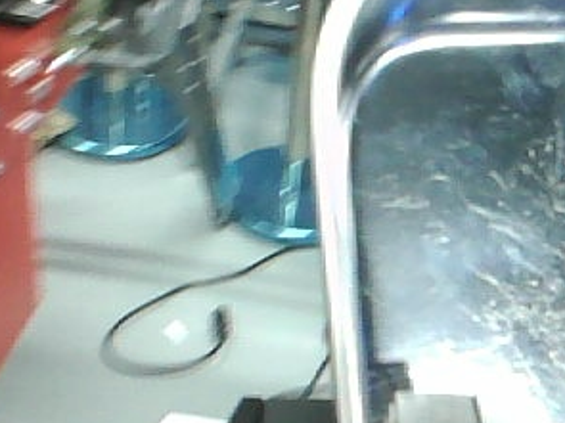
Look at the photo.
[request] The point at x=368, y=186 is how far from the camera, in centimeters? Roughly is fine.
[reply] 17 centimeters
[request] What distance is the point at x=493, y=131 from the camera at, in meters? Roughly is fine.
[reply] 0.18 meters
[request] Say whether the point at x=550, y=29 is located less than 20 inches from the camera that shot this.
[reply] Yep
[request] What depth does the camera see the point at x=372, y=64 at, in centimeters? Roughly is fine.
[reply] 18 centimeters
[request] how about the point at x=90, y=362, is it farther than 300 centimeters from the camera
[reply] Nope
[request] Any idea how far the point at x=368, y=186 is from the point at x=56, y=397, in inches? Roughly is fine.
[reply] 52 inches
